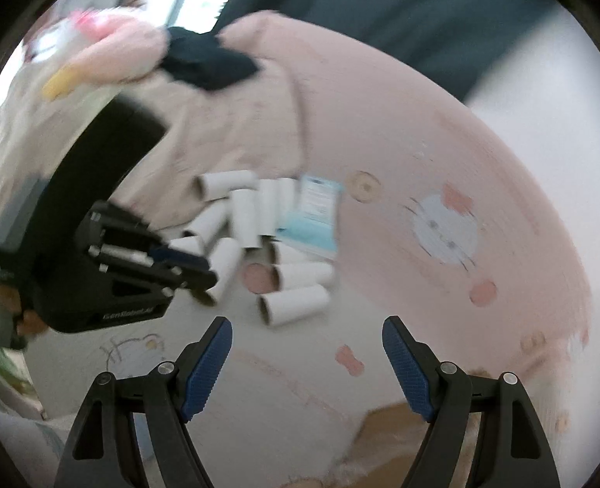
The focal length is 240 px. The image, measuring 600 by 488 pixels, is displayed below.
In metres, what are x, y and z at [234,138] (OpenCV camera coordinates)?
(-0.126, -0.204, 0.416)

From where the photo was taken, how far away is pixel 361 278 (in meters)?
0.460

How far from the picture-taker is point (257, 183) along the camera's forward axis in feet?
1.330

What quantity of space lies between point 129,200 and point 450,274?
2.138 feet

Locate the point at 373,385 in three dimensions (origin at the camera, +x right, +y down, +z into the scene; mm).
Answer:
(114, 218, 307)

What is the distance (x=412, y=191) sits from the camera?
459 millimetres

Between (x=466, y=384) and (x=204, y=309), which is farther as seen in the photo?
(x=204, y=309)

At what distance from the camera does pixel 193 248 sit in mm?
296

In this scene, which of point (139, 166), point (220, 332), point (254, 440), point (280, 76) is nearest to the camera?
point (220, 332)

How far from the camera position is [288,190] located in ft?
1.388

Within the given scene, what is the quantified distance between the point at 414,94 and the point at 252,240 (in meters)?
0.449

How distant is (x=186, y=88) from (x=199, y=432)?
1.704 ft

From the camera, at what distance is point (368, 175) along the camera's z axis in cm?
46.8

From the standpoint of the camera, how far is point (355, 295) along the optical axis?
1.392 feet

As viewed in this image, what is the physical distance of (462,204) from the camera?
1.423 ft

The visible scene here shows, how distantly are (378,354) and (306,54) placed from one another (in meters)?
0.701

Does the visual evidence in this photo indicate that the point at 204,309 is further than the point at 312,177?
No

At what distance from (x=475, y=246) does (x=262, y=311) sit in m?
0.491

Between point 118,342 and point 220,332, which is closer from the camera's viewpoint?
point 220,332

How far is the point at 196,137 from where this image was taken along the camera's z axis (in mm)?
351

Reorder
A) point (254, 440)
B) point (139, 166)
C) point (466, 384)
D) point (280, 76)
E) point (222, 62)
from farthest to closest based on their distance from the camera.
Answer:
point (280, 76), point (222, 62), point (139, 166), point (254, 440), point (466, 384)

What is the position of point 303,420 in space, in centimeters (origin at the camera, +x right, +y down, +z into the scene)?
(0.3, 21.8, 23.5)

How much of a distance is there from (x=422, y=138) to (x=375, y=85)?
0.158m
